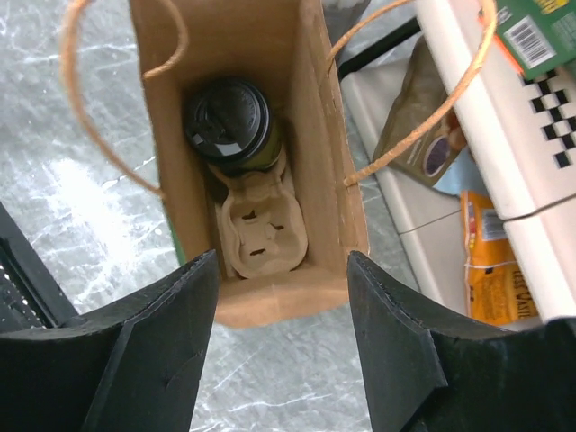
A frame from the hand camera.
**Question:** What is the true 3D distance from pixel (x=407, y=316) to pixel (x=238, y=135)? A rough figure will do.
**Answer:** 28 centimetres

**Question:** What is the true 3D distance from pixel (x=208, y=278) to pixel (x=112, y=48)? A rough figure will do.
**Answer:** 47 centimetres

**Question:** What is the true 3D distance from pixel (x=437, y=100) to pixel (x=121, y=368)? A rough figure will do.
**Answer:** 48 centimetres

**Question:** Would you say pixel (x=407, y=316) or pixel (x=238, y=135) is farther from the camera?
**Answer:** pixel (x=238, y=135)

**Question:** Is the separation between pixel (x=208, y=278) and the camera under 7.3 centimetres? True or false?
**Answer:** false

